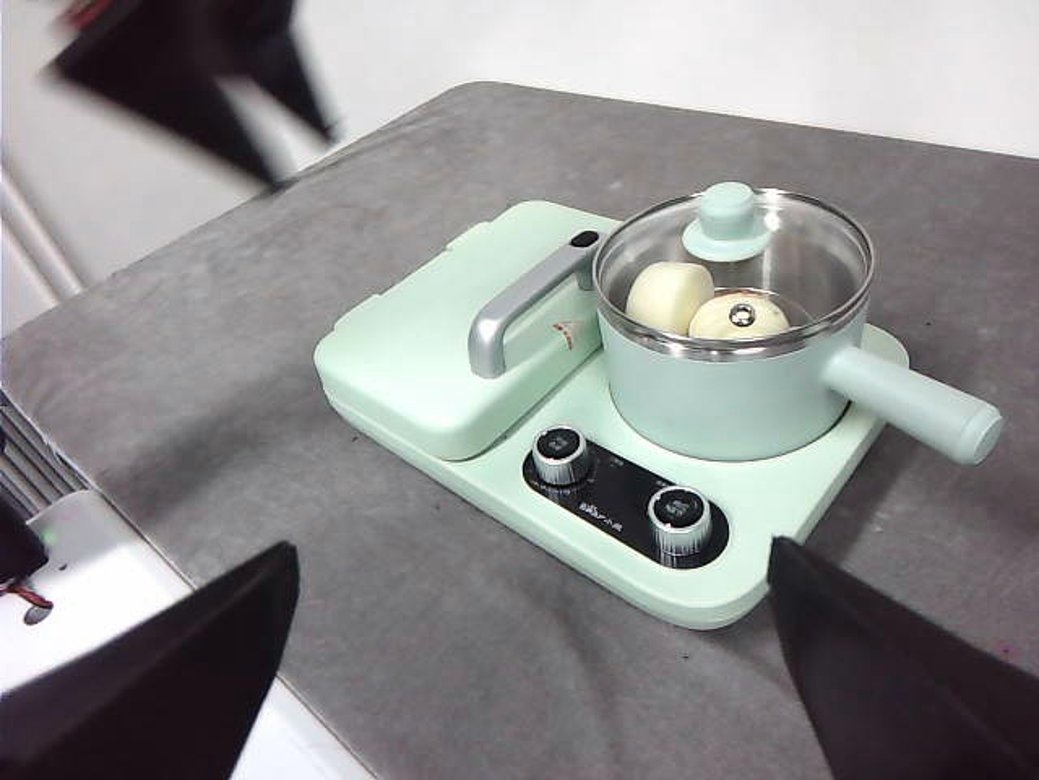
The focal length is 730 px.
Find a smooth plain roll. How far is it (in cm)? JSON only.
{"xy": [669, 291], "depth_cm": 45.1}
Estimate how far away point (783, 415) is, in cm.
40.5
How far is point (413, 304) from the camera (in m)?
0.550
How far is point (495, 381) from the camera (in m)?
0.471
